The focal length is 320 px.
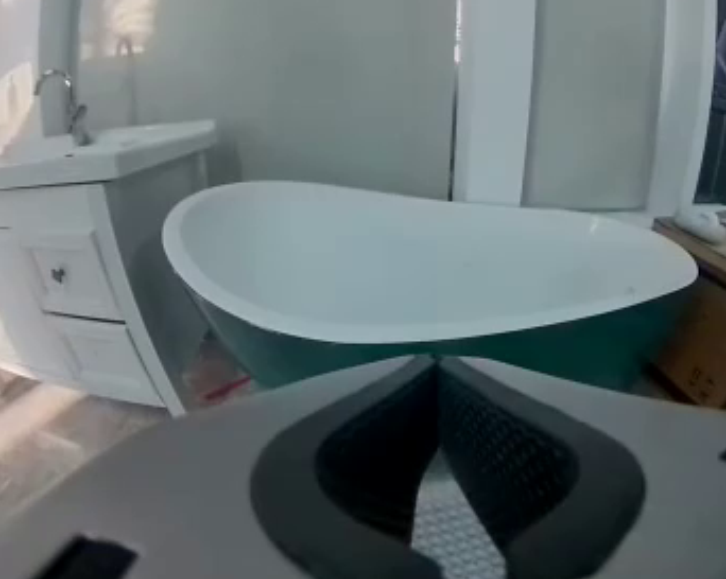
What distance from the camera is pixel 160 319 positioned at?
30.04 inches

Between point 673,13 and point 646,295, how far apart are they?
140.8 centimetres

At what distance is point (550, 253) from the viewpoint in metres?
0.96

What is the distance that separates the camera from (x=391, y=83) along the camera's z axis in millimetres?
948

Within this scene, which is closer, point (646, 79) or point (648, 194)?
point (646, 79)

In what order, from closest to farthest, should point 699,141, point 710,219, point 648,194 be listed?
point 710,219
point 699,141
point 648,194

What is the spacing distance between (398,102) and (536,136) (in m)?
0.56

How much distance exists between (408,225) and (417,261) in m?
0.12

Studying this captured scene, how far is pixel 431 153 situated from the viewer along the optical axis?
42.38 inches

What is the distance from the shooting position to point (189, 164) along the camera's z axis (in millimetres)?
876

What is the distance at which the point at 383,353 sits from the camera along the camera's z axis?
15.31 inches

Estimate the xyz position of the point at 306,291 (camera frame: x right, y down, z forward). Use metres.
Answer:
(-0.147, 0.007, 0.872)

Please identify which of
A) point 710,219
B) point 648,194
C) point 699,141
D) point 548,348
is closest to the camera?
point 548,348

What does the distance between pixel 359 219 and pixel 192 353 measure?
24.40 inches

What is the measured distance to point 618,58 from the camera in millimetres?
802

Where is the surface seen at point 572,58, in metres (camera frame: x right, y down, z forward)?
(0.774, -0.853, 0.832)

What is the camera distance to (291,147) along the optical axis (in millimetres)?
1073

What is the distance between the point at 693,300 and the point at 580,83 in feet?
2.97

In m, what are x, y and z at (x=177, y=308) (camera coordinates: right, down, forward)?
(-0.494, 0.067, 0.856)

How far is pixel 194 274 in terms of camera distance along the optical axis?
0.43 m

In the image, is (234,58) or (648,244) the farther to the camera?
(234,58)

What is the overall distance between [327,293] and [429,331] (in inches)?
21.37

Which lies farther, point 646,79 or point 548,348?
point 646,79
